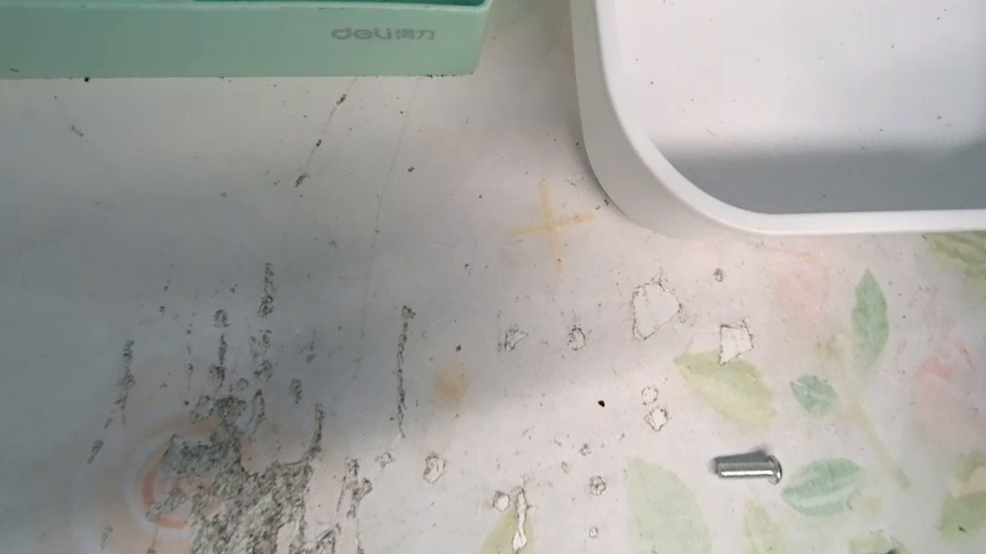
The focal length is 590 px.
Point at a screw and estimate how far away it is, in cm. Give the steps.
Location: (755, 465)
Edges: (712, 461), (780, 468)
Size in the image = sqrt((780 - 712)^2 + (468 - 461)^2) = 68 px
Real size: about 2.5 cm
Distance from the camera = focal length * real size / size in the image = 590 * 2.5 / 68 = 21.7 cm
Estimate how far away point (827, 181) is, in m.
0.250
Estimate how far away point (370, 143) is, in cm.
20.9
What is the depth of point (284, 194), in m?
0.200
